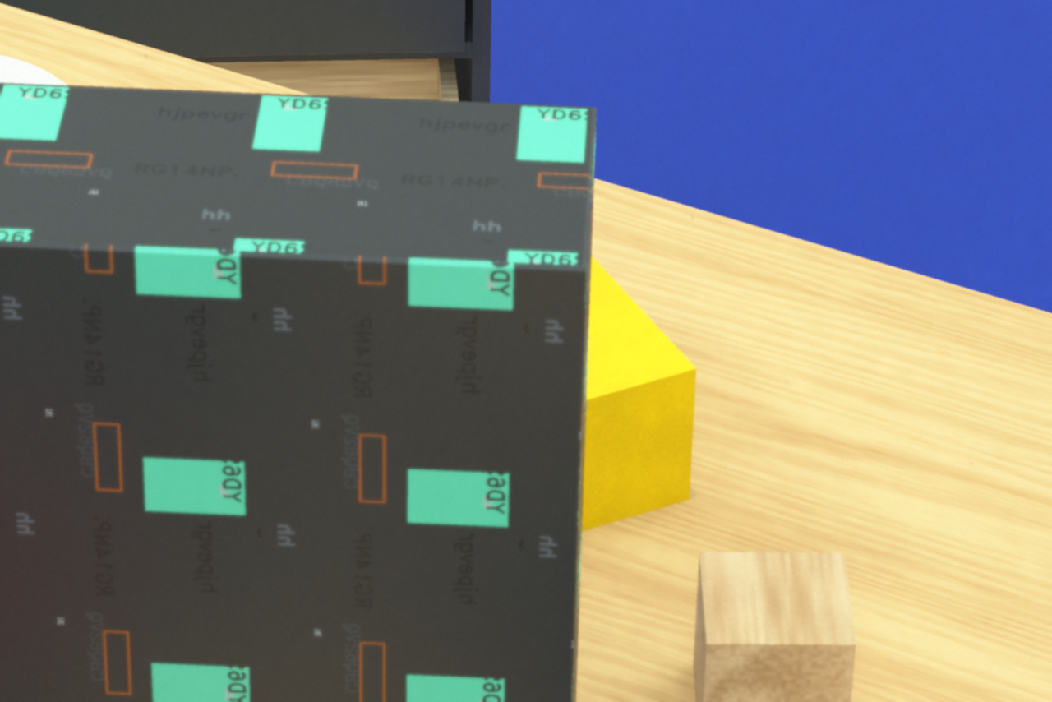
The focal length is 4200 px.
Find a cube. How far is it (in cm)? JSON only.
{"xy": [773, 628], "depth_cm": 94.0}
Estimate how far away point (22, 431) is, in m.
0.81
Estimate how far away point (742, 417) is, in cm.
106.3
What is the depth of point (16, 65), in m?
1.00
